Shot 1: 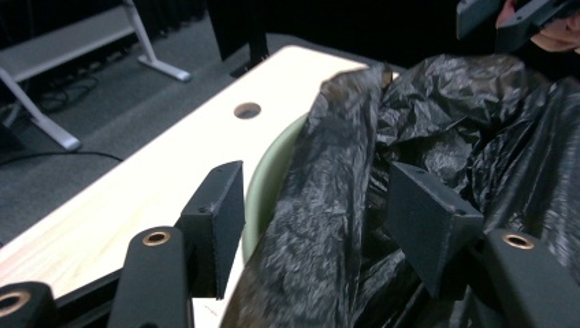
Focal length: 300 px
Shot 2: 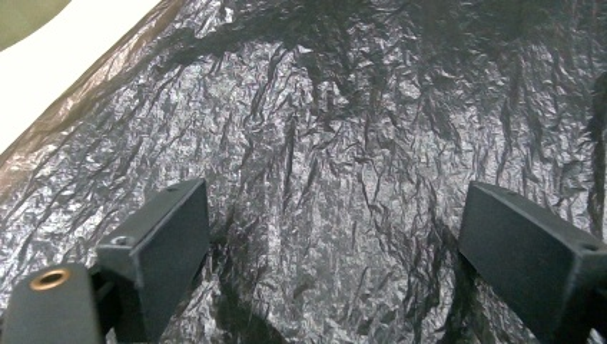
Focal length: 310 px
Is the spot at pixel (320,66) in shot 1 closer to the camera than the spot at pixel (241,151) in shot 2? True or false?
false

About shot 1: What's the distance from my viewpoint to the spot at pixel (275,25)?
roughly 181 centimeters

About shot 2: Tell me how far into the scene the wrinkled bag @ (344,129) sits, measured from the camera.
roughly 12 centimeters

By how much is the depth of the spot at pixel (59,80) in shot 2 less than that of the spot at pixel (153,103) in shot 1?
161 centimeters

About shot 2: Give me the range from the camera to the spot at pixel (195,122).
roughly 13 centimeters

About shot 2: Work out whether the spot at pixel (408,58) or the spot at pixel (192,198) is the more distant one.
the spot at pixel (408,58)

